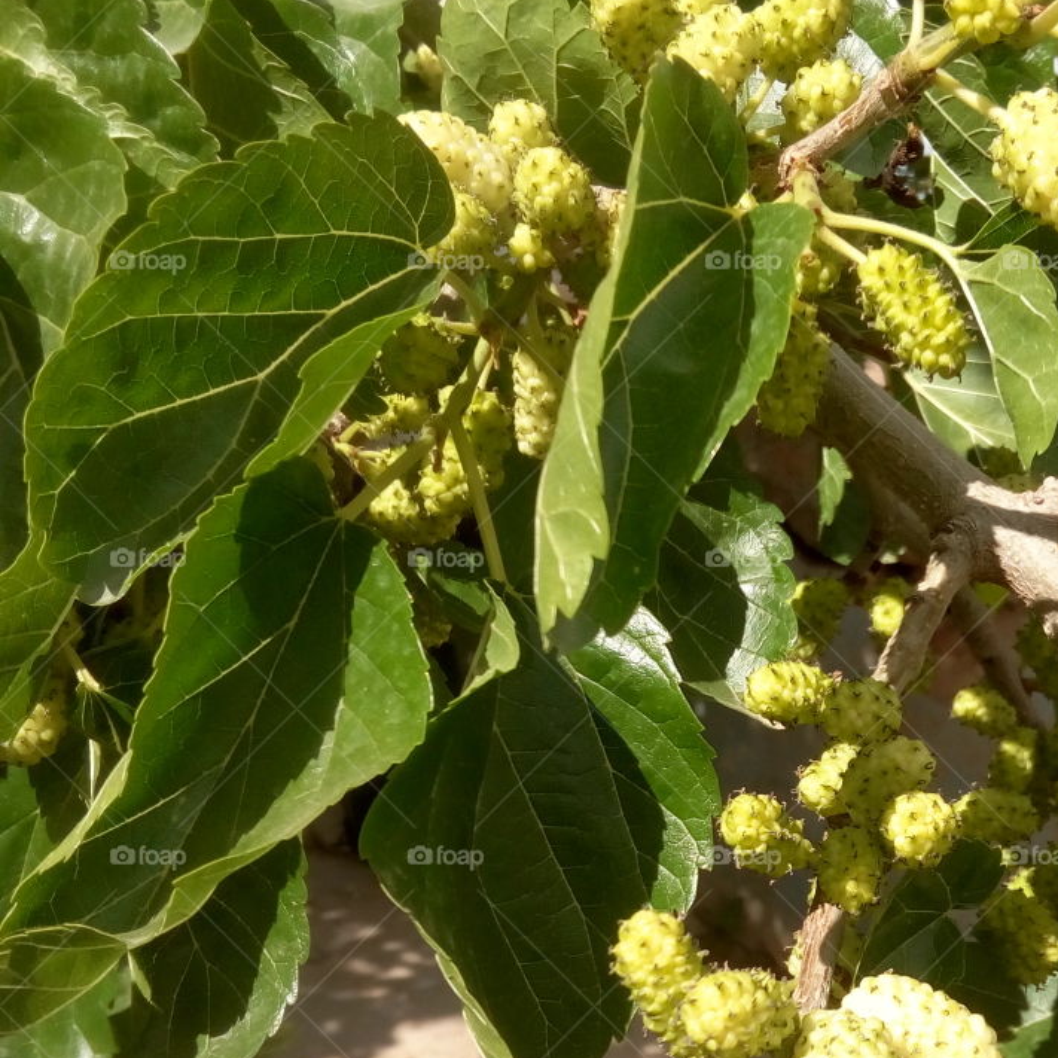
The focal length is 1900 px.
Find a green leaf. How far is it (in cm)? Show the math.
Position in the image: (661, 353)
Opposite edges: (578, 627), (729, 109)
Span in the image = √((729 - 578)² + (627 - 109)²) = 540 px
Real span ≈ 5.6 cm
Depth = focal length × real span / span in the image = 1900 × 5.6 / 540 = 19.7 cm
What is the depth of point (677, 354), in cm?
19.8
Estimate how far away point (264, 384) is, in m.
0.221
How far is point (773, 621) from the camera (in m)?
0.269
